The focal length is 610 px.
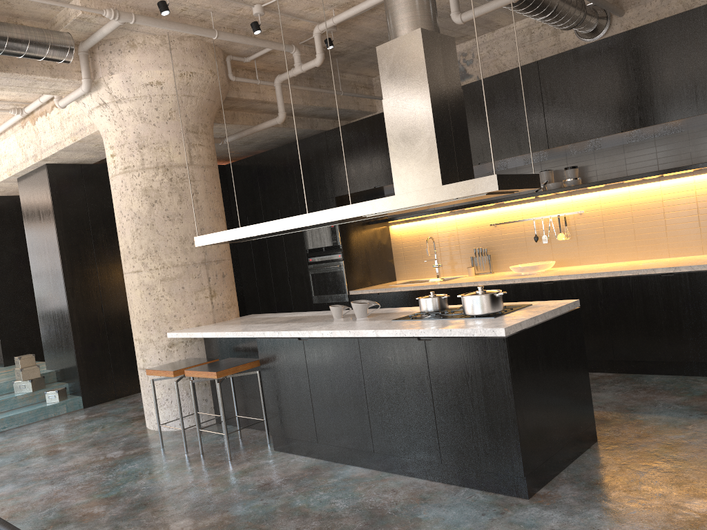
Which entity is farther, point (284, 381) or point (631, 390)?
point (631, 390)

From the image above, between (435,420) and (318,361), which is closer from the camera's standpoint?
(435,420)

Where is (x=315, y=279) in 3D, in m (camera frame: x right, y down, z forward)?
(-0.51, 0.20, 8.26)

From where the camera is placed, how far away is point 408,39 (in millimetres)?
3854

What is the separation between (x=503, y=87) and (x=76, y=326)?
568 cm

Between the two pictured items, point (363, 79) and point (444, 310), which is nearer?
point (444, 310)

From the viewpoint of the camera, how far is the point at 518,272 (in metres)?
7.00

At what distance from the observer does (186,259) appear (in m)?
5.85

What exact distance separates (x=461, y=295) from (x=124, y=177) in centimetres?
361

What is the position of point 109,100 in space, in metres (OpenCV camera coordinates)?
(-2.27, -1.53, 5.68)

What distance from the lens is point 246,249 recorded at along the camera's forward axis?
30.2 ft

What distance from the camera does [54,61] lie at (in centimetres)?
490

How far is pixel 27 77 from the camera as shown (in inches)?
206

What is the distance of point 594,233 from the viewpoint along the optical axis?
21.9ft

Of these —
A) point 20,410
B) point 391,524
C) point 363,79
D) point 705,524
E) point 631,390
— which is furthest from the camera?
point 363,79

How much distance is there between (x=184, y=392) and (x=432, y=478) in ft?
9.65

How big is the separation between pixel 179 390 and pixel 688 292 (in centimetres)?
463

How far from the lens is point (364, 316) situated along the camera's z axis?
15.3 ft

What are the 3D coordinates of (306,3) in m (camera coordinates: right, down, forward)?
(-0.43, -2.42, 5.66)

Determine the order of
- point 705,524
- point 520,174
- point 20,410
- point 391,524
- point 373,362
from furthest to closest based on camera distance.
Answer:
point 20,410
point 373,362
point 520,174
point 391,524
point 705,524

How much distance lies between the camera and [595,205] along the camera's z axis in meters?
6.63

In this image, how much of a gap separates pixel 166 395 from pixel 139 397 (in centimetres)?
211

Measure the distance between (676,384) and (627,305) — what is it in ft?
2.64
